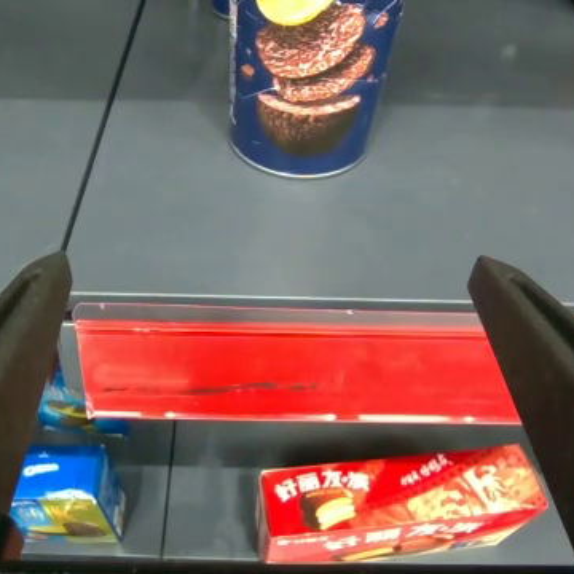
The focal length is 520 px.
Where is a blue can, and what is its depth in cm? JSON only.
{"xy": [311, 48], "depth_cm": 19.1}
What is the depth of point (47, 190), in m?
0.229
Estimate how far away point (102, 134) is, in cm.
25.4
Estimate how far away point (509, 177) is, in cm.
23.1
